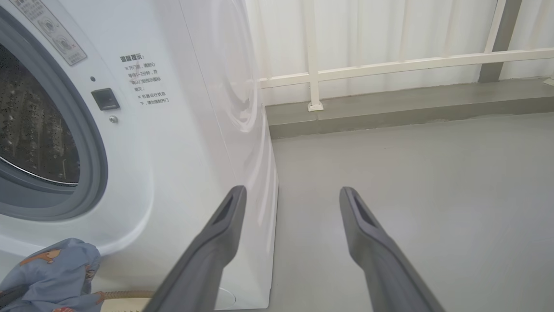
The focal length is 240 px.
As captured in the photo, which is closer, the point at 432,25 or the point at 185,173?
the point at 185,173

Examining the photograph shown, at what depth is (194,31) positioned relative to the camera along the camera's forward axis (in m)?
0.242

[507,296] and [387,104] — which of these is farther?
[387,104]

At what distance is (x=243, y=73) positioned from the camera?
43.9 cm

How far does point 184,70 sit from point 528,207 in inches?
31.70

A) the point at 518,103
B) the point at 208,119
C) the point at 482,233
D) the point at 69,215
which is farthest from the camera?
the point at 518,103

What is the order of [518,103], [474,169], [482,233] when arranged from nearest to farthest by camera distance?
[482,233] → [474,169] → [518,103]

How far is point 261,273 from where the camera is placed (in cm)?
42.7

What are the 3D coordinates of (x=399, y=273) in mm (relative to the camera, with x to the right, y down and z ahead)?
(34, 32, 64)

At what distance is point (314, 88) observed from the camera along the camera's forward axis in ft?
3.282

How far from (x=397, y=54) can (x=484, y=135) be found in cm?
45.7

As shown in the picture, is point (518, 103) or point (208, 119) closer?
point (208, 119)

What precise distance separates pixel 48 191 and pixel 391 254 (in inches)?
20.37

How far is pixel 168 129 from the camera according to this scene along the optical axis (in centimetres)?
23.9

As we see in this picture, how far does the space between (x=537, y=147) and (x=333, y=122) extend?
26.88 inches

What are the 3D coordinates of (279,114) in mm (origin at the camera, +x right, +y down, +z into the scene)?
(12, -188, 1078)

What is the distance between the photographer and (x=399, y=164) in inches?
30.43

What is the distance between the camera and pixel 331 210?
657 millimetres

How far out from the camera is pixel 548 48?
85.2 cm

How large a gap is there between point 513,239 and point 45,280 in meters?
0.824

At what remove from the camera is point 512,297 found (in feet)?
1.305

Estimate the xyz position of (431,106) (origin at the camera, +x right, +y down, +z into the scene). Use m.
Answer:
(0.628, -0.200, 0.929)

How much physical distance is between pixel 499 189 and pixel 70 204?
0.935m
